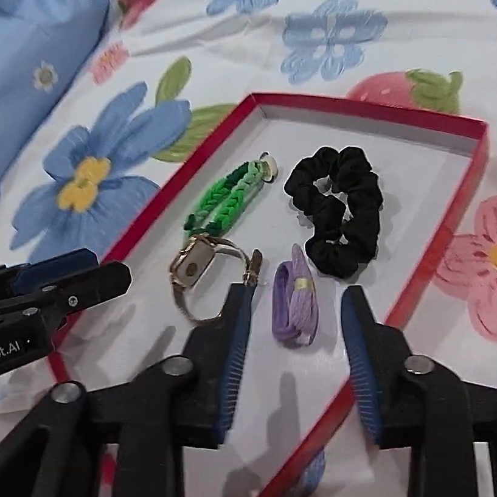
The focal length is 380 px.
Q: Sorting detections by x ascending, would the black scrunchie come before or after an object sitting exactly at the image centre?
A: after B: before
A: A
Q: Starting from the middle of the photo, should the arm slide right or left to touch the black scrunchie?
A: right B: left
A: A
